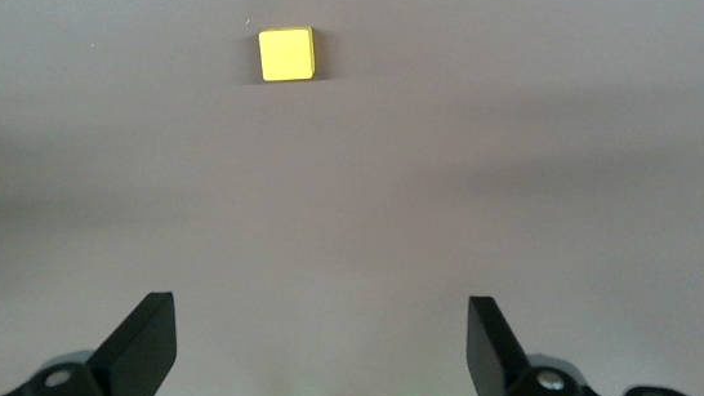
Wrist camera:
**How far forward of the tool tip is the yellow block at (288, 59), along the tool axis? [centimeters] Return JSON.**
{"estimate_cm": 35.0}

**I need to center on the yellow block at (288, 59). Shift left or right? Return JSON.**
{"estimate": "left"}

